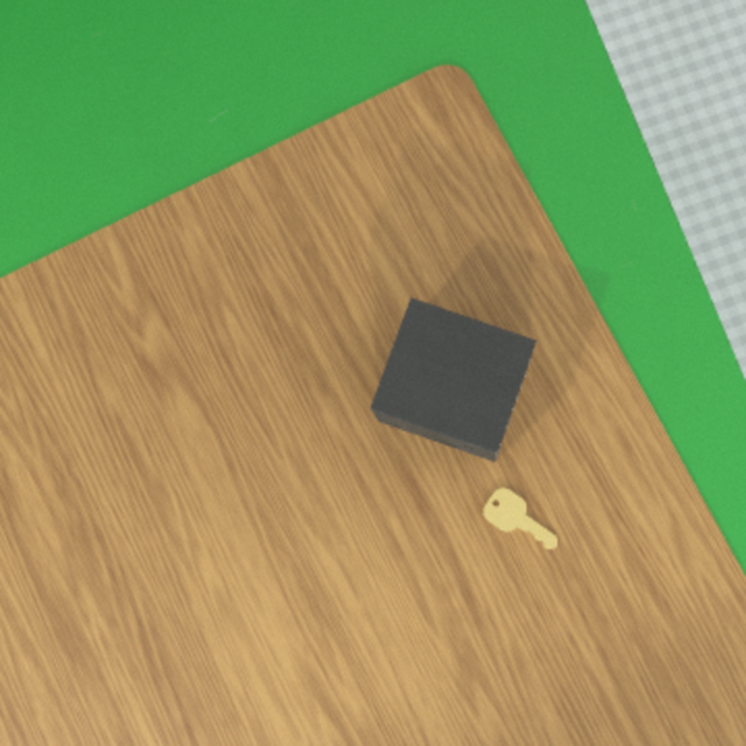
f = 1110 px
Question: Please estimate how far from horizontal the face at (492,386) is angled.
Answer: 0°.

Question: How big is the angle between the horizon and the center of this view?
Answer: 79°.

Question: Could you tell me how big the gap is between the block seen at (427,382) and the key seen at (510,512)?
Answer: 1.5 cm.

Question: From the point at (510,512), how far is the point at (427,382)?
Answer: 9.5 cm.

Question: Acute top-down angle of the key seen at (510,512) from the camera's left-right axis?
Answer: 36°.

